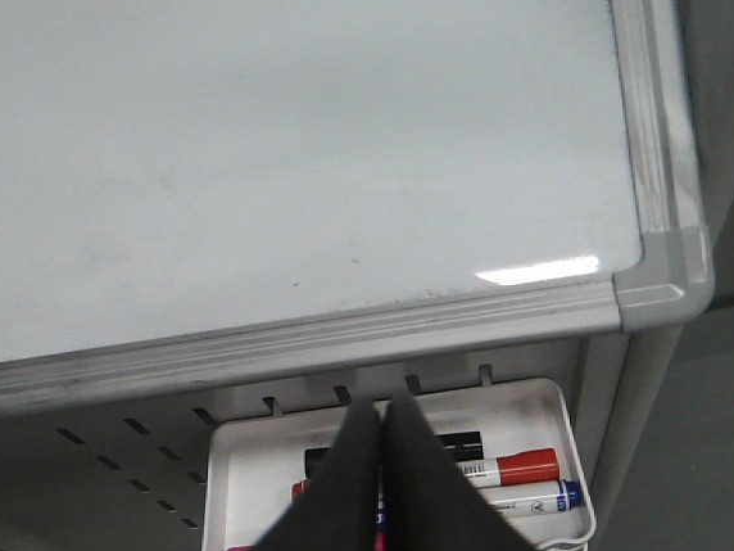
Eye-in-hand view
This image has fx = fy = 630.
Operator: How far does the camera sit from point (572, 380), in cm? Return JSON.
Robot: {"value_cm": 34.9}
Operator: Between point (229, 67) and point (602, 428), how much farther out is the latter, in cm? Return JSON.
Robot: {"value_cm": 17.5}
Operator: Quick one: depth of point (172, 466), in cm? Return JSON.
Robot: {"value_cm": 42.5}
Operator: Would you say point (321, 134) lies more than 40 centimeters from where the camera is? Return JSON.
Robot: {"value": false}
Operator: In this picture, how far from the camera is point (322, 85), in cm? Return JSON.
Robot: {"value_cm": 21.2}
